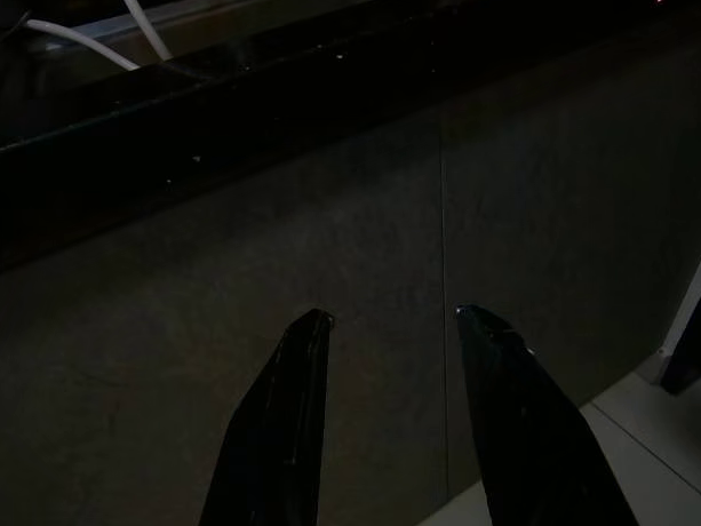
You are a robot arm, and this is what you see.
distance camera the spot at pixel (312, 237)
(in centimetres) Roughly 32.3 centimetres from the viewpoint.
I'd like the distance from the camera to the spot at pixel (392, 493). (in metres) Looks like 0.610 metres.
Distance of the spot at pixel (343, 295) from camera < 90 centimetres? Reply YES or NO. YES
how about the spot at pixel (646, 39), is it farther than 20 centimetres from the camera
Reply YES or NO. YES
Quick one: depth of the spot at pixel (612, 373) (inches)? Estimated at 32.8 inches.
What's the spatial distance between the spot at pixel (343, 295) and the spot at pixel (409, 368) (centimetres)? Roughly 14.8 centimetres in a straight line.
